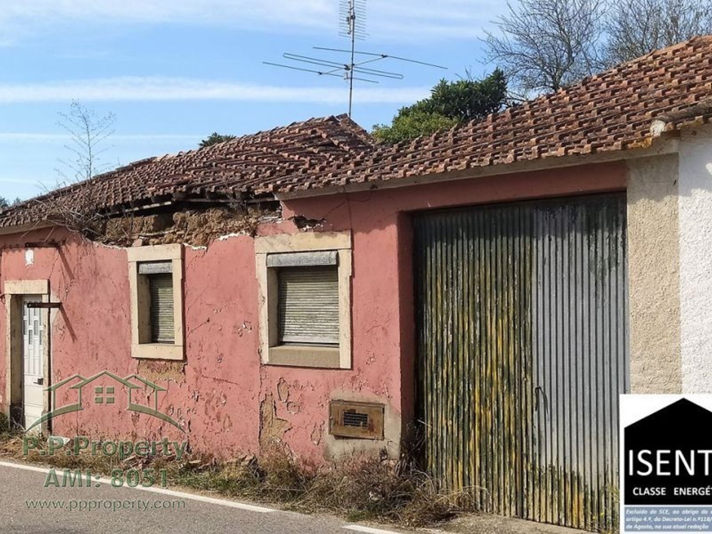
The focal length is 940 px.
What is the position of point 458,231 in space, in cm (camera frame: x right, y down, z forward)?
(93, -32, 859)

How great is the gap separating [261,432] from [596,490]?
407cm

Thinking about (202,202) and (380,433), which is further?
(202,202)

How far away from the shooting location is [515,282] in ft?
26.6

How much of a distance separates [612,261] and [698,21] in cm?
2041

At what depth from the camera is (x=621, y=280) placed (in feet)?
24.1

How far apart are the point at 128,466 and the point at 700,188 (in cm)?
736

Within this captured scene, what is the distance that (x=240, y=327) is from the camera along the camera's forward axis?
1057 cm

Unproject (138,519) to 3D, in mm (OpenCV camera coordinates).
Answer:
(-1931, 2239, 8344)

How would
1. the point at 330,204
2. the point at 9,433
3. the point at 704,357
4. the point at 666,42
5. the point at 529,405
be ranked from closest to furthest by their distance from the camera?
the point at 704,357 < the point at 529,405 < the point at 330,204 < the point at 9,433 < the point at 666,42

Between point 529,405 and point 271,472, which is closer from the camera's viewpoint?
point 529,405

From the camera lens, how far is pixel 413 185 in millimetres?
8766

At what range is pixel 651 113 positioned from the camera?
24.3 ft

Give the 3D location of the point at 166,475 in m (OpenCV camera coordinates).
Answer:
(-2.12, 2.33, 10.52)

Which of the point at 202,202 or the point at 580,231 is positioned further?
the point at 202,202

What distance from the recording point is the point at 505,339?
817 centimetres

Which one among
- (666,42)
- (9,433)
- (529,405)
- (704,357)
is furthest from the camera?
(666,42)

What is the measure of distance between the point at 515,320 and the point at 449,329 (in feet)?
2.51

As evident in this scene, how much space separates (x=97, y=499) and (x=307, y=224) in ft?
11.4

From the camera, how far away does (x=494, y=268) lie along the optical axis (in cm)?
829

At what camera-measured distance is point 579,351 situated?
7.64 m

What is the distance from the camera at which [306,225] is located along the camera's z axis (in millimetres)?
9844

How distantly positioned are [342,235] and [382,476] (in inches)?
95.0
